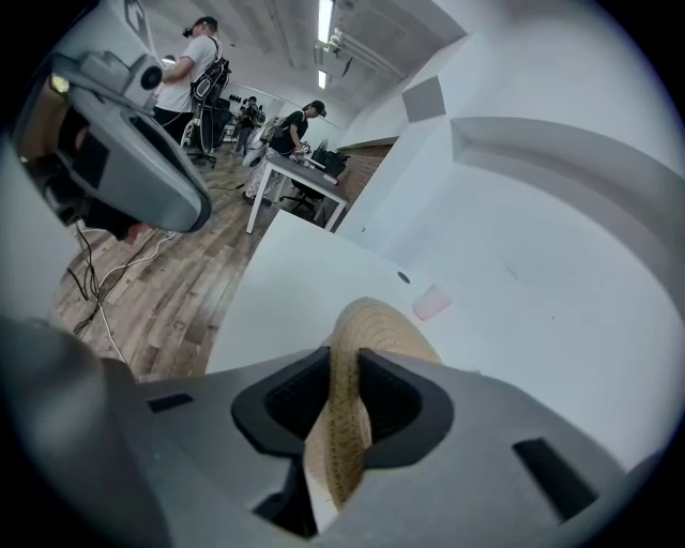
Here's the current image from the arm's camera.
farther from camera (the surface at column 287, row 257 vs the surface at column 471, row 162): the surface at column 471, row 162
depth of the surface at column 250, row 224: 141.0 centimetres
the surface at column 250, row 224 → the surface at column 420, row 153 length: 149.2 centimetres
